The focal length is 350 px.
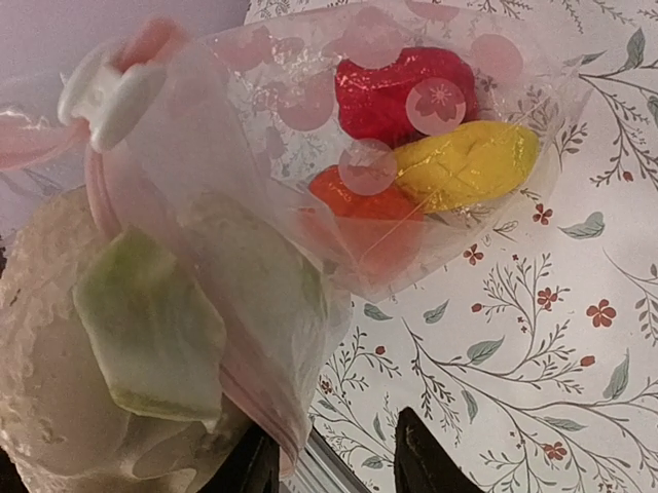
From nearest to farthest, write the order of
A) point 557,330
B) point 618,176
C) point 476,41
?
1. point 618,176
2. point 557,330
3. point 476,41

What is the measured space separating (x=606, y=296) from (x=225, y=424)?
195mm

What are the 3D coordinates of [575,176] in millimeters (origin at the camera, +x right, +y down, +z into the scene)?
(139, -39, 164)

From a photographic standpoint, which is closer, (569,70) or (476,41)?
(569,70)

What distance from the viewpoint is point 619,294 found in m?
0.14

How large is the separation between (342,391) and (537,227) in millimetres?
239

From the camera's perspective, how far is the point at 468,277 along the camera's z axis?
22.3cm

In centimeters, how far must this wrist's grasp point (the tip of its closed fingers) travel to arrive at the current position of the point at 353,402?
24.4

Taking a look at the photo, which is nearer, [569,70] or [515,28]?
[569,70]

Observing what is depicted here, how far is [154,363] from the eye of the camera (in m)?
0.07

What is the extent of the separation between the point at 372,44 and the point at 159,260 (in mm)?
255

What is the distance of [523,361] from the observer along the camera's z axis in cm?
19.1

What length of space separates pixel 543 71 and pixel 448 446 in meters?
0.27

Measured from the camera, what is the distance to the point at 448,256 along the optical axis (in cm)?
23.1

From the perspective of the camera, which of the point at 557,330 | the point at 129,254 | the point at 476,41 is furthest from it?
the point at 476,41

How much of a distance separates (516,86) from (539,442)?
23.1 cm

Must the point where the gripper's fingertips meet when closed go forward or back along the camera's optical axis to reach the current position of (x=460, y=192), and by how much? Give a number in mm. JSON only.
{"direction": "forward", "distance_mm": 76}

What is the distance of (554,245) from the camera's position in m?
0.18

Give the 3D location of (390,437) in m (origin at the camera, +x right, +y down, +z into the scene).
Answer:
(0.054, 0.173, 0.280)

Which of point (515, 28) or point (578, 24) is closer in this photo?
point (578, 24)

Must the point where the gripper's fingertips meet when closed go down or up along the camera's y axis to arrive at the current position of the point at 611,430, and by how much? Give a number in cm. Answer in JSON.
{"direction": "down", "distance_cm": 5.8}

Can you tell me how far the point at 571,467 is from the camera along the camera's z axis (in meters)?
0.16

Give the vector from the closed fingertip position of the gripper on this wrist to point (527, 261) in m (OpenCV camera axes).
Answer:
(0.118, -0.042, 0.096)

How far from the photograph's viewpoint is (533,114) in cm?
17.9

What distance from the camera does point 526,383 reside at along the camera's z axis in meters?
0.19

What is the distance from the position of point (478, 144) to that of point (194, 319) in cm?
14.4

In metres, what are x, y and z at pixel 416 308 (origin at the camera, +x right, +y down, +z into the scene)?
(0.065, 0.048, 0.257)
